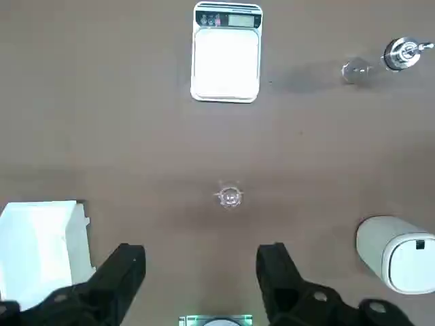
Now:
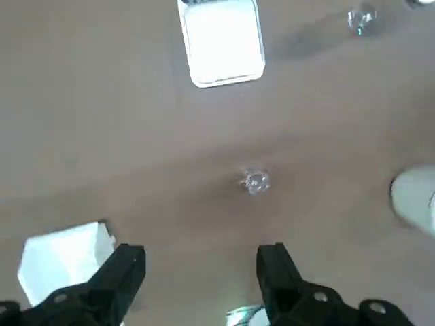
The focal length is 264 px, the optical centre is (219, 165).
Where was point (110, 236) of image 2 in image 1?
[85, 216]
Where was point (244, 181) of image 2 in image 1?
[218, 194]
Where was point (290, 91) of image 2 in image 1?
[278, 121]
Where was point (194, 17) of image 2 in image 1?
[205, 38]
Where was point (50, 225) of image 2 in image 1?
[33, 194]
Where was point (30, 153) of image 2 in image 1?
[31, 125]
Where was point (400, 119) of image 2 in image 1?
[375, 168]
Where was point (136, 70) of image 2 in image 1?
[143, 73]
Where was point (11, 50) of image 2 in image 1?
[38, 32]
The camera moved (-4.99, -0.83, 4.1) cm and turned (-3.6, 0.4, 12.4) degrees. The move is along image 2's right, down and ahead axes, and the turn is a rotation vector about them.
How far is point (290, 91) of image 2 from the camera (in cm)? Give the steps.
Match in image 1: (278, 121)
Lens distortion: small
Without the rotation = (278, 121) rotated by (3.6, -0.4, -12.4) degrees = (264, 92)
Disparity in x = 264 - 290 = -26 px
Pixels from centre = 264 - 219 = 45 px
Depth = (focal length * move right - pixels from centre * move ahead) / disparity = (264 * (-4.99) - 45 * 4.1) / (-26) = (-1317.36 - 184.5) / (-26) = -1501.86 / (-26) = 57.8 cm
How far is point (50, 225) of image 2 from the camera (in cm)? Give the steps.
Match in image 1: (33, 194)
Lens distortion: small
Without the rotation = (33, 194) rotated by (3.6, -0.4, -12.4) degrees = (41, 217)
Disparity in x = 41 - 50 = -9 px, too small to triangulate
Depth by eye ~ 60.3 cm
